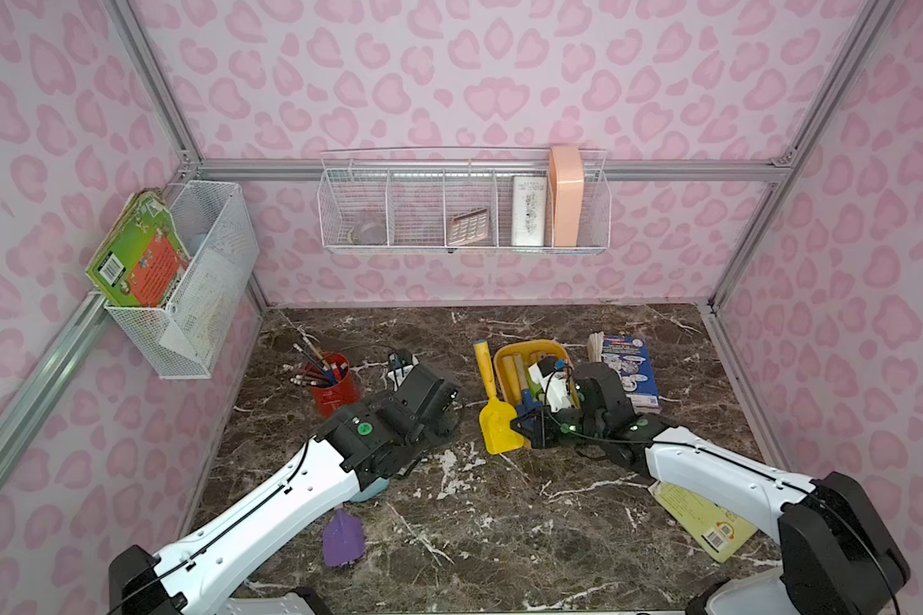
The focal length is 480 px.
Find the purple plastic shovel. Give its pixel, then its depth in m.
(344, 536), 0.861 m
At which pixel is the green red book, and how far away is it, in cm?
(141, 260), 73.1 cm
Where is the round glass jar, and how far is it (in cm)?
(371, 231), 94.5 cm
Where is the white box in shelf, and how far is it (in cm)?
(528, 202), 94.4 cm
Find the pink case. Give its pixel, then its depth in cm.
(566, 170), 82.8 cm
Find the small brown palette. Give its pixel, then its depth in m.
(465, 227), 0.972 m
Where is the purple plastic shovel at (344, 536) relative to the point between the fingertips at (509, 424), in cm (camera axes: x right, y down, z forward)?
-29.7, 20.4, 1.6
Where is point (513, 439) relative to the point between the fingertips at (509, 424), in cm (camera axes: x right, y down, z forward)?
0.6, 2.6, 0.2
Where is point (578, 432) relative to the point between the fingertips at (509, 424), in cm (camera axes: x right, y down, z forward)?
9.5, -0.7, -10.9
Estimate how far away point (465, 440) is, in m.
0.98
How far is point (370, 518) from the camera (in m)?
0.89
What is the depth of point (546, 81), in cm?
87.1
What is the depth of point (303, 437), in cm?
99.5
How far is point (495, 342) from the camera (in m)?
1.16
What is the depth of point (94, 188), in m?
0.73
